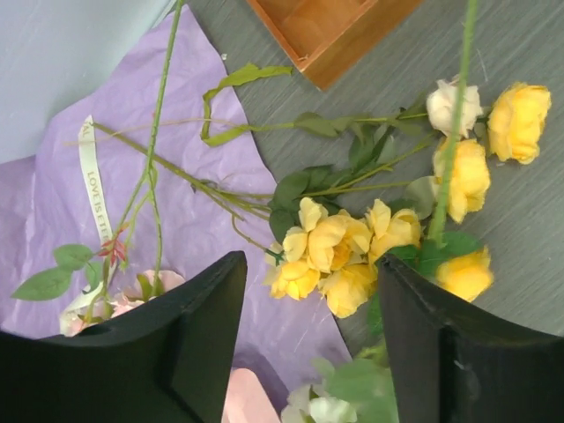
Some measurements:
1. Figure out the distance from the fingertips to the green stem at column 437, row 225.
Roughly 16.3 cm.
